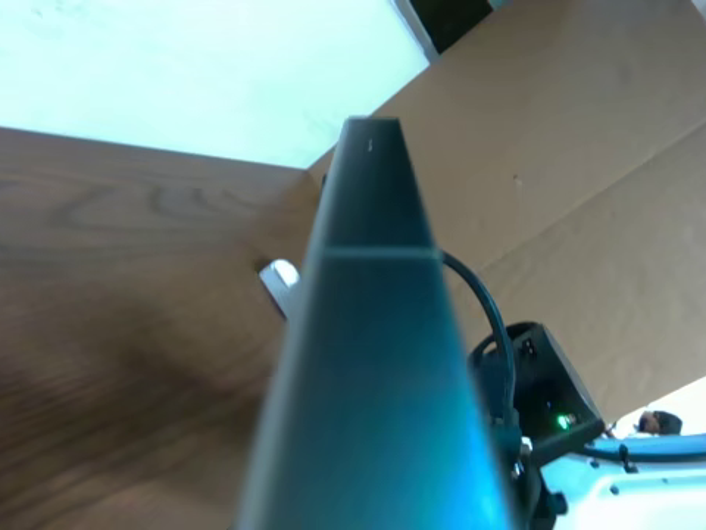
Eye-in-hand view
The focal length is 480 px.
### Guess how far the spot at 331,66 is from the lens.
The distance from the camera to the spot at 331,66 is 0.773 m.

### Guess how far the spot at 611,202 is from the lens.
The distance from the camera to the spot at 611,202 is 0.891 m.

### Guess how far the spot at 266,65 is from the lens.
The distance from the camera to the spot at 266,65 is 0.658 m.

